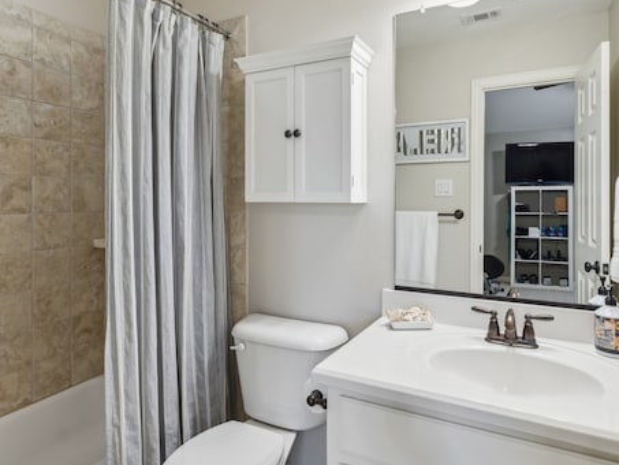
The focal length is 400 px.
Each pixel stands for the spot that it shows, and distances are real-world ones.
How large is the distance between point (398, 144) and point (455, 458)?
102cm

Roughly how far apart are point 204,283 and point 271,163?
1.80ft

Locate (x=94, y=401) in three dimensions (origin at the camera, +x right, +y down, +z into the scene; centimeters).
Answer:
(-99, 78, 197)

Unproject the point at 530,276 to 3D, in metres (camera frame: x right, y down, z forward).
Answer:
(0.73, 0.14, 1.30)

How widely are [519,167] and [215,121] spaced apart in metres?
1.18

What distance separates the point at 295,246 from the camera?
5.68 feet

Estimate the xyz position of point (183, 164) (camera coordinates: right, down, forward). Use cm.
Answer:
(-46, -25, 150)

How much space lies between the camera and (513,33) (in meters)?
1.28

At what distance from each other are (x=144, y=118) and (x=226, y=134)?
0.53m

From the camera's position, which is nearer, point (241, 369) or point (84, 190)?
point (241, 369)

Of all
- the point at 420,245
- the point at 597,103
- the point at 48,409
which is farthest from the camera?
the point at 48,409

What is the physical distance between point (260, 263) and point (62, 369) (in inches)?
40.5

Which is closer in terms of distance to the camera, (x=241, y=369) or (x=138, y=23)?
(x=138, y=23)

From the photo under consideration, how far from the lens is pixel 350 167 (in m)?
1.46

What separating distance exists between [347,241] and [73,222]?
51.2 inches

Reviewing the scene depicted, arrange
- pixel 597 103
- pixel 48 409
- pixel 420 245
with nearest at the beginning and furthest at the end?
pixel 597 103
pixel 420 245
pixel 48 409

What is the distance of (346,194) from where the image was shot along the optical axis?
1.47 meters

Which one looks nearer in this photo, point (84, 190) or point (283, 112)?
point (283, 112)

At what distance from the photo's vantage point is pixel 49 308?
6.11 feet

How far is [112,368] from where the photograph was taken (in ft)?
4.29

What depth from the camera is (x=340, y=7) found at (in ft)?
5.14

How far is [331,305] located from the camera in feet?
5.47

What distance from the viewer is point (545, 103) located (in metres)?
1.24
